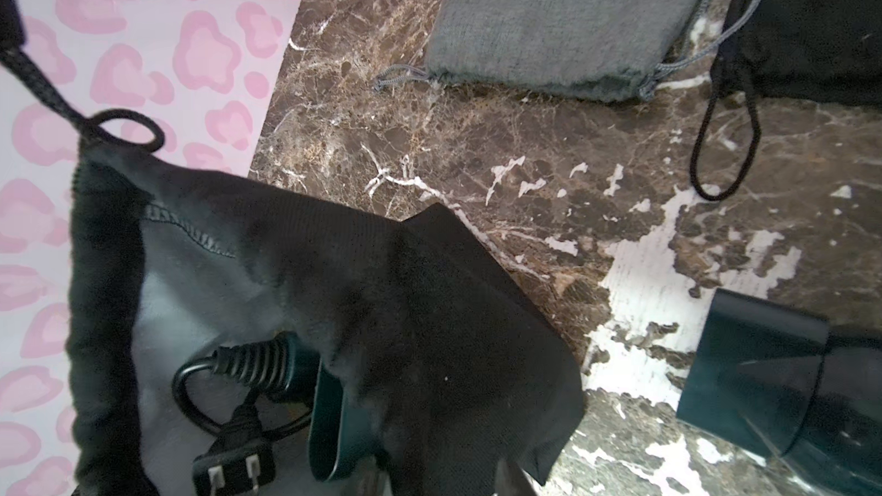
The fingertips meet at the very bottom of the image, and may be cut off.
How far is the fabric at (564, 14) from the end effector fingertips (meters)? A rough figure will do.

0.30 m

